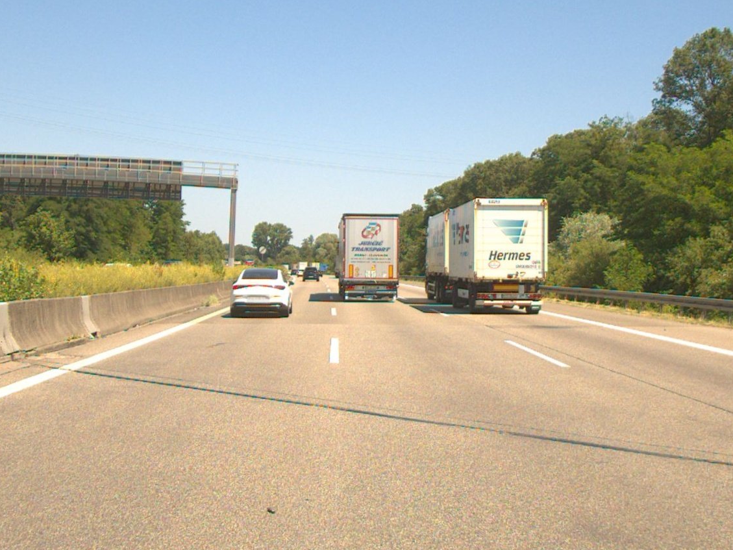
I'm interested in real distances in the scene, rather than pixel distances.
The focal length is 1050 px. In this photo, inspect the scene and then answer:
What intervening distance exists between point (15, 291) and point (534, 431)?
37.9 feet

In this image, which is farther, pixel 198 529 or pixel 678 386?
pixel 678 386

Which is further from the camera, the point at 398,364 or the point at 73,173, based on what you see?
the point at 73,173

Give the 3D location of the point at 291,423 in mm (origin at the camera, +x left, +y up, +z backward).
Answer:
(719, -1362, -10079)

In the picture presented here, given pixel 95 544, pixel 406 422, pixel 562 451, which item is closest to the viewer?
pixel 95 544

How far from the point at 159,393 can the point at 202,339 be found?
8.93 metres

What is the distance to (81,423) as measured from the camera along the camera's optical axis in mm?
10102

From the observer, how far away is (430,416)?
426 inches

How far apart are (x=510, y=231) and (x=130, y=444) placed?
89.7 feet

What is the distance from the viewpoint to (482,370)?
51.3 ft

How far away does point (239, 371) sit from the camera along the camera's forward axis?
14961mm

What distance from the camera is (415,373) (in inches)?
594

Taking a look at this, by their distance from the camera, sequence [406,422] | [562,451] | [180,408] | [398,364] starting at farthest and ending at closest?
[398,364] > [180,408] > [406,422] > [562,451]

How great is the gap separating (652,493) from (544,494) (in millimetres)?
751

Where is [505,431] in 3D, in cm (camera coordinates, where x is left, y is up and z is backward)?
(-129, -139, -979)

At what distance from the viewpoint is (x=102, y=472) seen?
7.67 metres

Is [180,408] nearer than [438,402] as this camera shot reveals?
Yes

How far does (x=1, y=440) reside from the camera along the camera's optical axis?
29.1 ft

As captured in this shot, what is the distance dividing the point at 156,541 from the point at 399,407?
5.79 metres

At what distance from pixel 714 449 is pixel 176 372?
8.18 meters

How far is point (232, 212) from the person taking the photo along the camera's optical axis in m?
74.5

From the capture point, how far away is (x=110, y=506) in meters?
6.61

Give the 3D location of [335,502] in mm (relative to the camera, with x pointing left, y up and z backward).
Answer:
(205, -1409, -6821)
